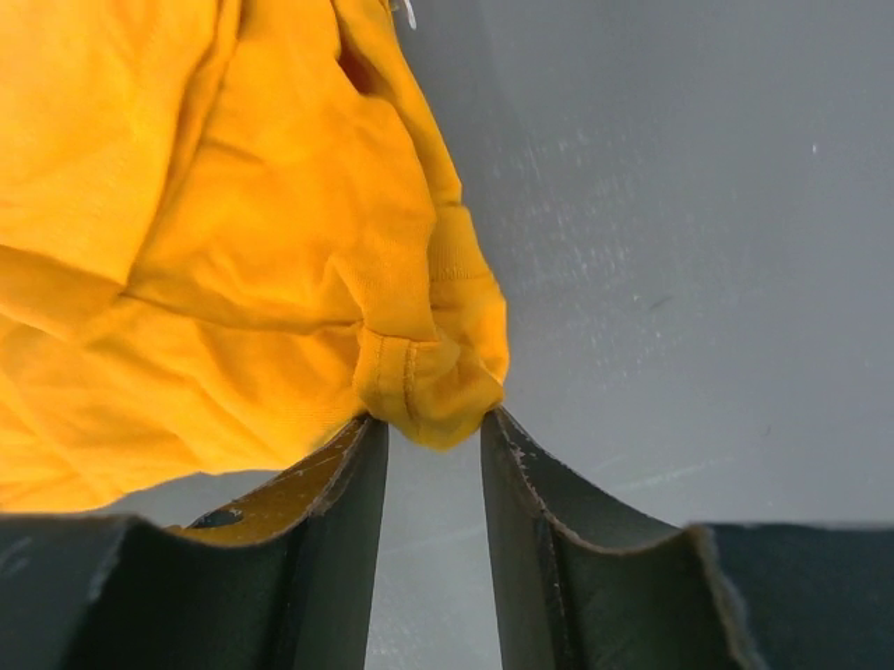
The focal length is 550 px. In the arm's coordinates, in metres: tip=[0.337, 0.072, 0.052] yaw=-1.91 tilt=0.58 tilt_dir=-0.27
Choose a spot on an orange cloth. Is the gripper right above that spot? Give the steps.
Orange cloth: at (243, 265)
Where the gripper would land: (433, 413)
Error right in the image: about -0.057 m
Error up in the image: about 0.036 m
Image right, in the arm's axes = (cos(yaw), sin(yaw)) = (cos(-1.91), sin(-1.91)) = (-0.333, -0.943)
Image up, in the arm's axes = (-sin(yaw), cos(yaw)) = (0.943, -0.333)
Move = error right * image right + error up * image up = -0.057 * (-0.333, -0.943) + 0.036 * (0.943, -0.333) = (0.053, 0.042) m
New position = tip + move = (0.337, 0.072) + (0.053, 0.042) = (0.390, 0.114) m
Length of the move = sqrt(0.053^2 + 0.042^2) = 0.068 m
Lined up (within 0.02 m)? 0.068 >= 0.02, so no
